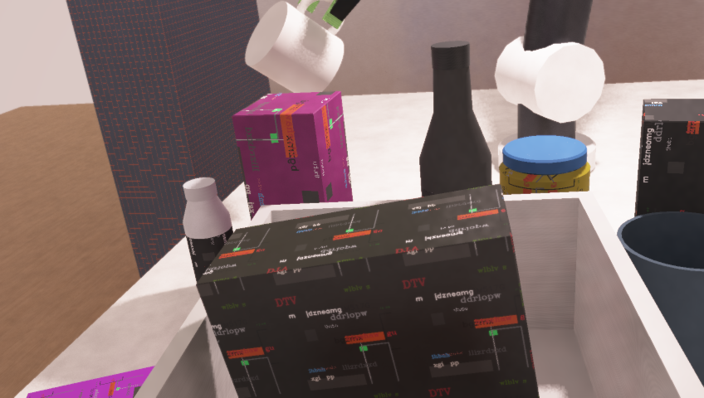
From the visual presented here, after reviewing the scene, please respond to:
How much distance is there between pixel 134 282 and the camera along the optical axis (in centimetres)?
239.1

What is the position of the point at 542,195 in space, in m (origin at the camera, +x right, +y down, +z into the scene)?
(0.145, -0.003, 0.473)

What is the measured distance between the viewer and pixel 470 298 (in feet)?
0.952

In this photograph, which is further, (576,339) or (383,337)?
(576,339)

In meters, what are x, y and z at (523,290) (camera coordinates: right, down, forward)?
(0.138, 0.074, 0.499)

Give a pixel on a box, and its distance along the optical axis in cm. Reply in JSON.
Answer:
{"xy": [375, 303], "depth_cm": 29.8}

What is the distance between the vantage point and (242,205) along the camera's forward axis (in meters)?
0.848

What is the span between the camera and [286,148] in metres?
0.526

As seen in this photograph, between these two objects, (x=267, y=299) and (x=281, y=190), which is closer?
(x=267, y=299)

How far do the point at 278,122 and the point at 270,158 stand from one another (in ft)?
0.114

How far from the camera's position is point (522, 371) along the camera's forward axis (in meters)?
0.301

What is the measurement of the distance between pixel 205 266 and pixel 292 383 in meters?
0.299

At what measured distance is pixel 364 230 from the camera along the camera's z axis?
1.045 ft

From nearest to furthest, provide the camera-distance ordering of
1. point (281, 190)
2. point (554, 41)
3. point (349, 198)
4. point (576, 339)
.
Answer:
1. point (576, 339)
2. point (281, 190)
3. point (349, 198)
4. point (554, 41)

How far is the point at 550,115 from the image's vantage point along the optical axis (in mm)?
777

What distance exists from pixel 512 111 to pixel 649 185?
69.5 centimetres

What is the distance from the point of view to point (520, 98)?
806mm

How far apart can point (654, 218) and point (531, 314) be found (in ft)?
0.399
